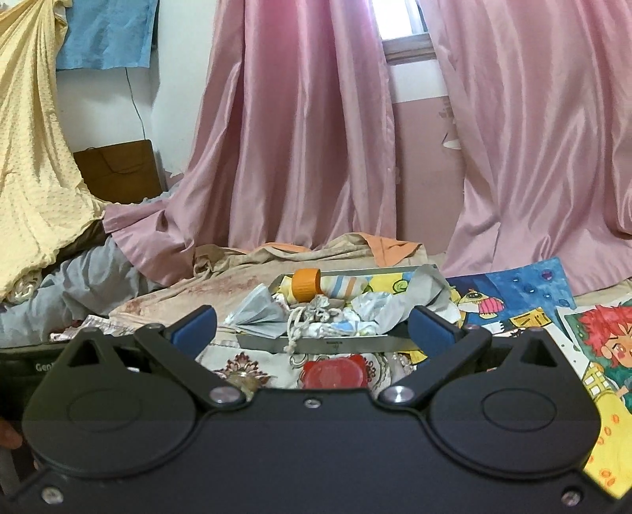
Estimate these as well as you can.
<question>Looking at this photo, what's the depth of the spot at (x=506, y=133)? Roughly is fine.</question>
<answer>Around 23 in.</answer>
<question>What is the direct line distance between the spot at (x=204, y=133) and the spot at (x=387, y=441)? Roughly is fine.</question>
<answer>Around 34 in.</answer>
<question>Tell me the distance from the camera to the spot at (x=204, y=133). Roughly is fine.</question>
<answer>Around 29 in.</answer>
<question>distance camera the spot at (x=99, y=385)
Roughly is fine.</question>
<answer>Around 2 in.</answer>
<question>What is the distance between the camera and the spot at (x=501, y=133)? Roughly is fine.</question>
<answer>Around 23 in.</answer>
<question>Is the spot at (x=101, y=140) nearer the camera than the spot at (x=387, y=441), or is it the reverse?</question>
<answer>The spot at (x=387, y=441).</answer>
<question>I'd like the distance from the camera to the spot at (x=359, y=204). Roughly is fine.</question>
<answer>Around 31 in.</answer>
